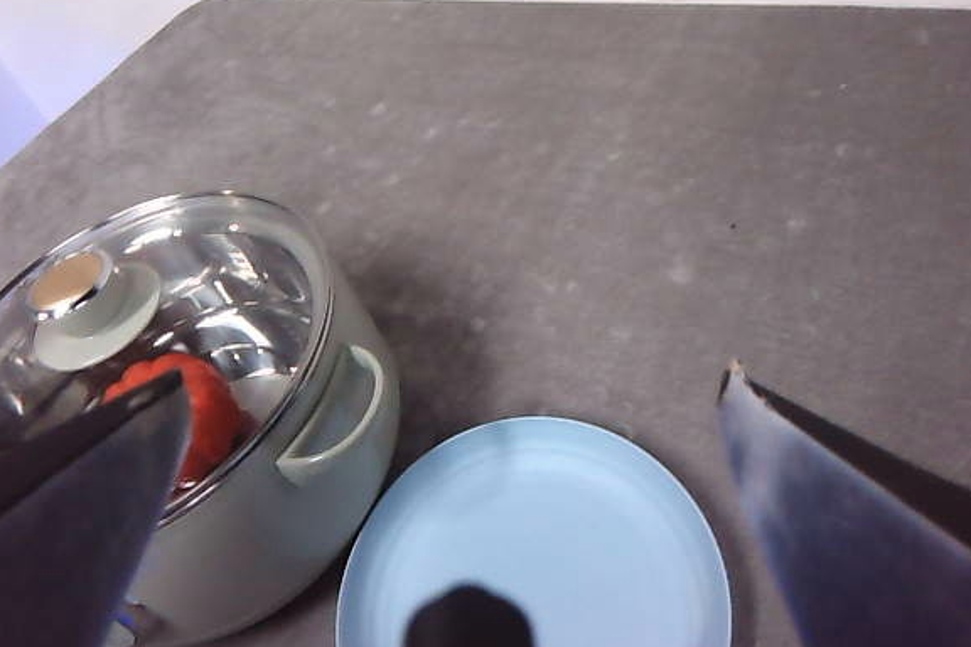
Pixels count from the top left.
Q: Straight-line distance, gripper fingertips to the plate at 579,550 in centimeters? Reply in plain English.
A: It's 32.4 cm.
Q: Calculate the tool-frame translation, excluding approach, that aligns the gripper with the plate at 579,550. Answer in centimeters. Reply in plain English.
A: It's 6.7 cm right and 23.5 cm down.
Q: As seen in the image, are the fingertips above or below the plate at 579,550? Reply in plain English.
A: The fingertips appear above the plate at 579,550 in the image.
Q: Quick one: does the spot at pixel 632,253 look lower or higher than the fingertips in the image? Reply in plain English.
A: In the image, the spot at pixel 632,253 appears higher than the fingertips.
